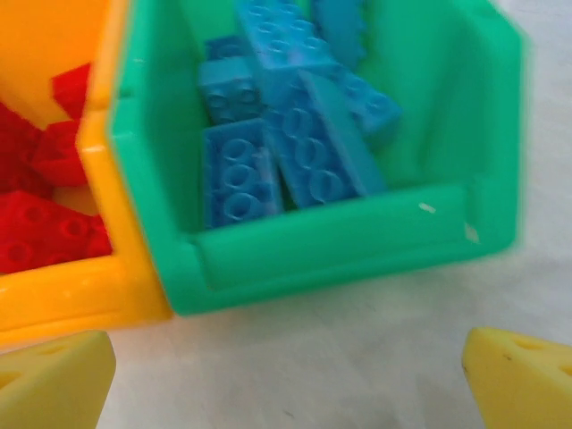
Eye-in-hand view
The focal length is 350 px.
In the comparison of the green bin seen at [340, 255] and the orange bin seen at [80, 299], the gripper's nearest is the green bin.
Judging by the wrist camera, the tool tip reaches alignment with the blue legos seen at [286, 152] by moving up.
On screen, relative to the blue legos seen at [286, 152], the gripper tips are lower.
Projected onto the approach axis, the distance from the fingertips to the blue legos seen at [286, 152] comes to 8.6 centimeters.
